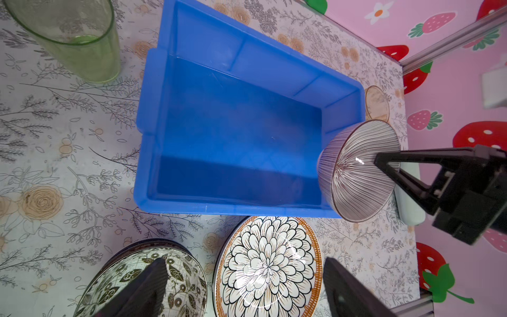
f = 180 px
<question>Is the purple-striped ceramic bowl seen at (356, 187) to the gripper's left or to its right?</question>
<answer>Right for the purple-striped ceramic bowl seen at (356, 187).</answer>
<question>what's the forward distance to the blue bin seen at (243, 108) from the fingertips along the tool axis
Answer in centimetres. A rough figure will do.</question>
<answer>Around 29 cm to go.</answer>
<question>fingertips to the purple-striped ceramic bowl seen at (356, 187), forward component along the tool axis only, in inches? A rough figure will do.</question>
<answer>About 6 in, forward only.</answer>
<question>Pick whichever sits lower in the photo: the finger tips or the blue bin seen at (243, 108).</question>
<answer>The finger tips are lower in the photo.</answer>
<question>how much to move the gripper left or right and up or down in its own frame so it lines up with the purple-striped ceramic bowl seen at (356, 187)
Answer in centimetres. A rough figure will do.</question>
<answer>You'd move 16 cm to the right and 5 cm down.</answer>
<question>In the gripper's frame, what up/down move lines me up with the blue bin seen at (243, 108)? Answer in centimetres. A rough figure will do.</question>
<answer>In the end effector's frame, the vertical correction needed to align with the blue bin seen at (243, 108) is 3 cm up.</answer>
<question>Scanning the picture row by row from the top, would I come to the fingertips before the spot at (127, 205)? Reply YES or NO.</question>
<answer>NO.</answer>
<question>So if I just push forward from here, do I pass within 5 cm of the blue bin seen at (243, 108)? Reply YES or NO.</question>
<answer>YES</answer>
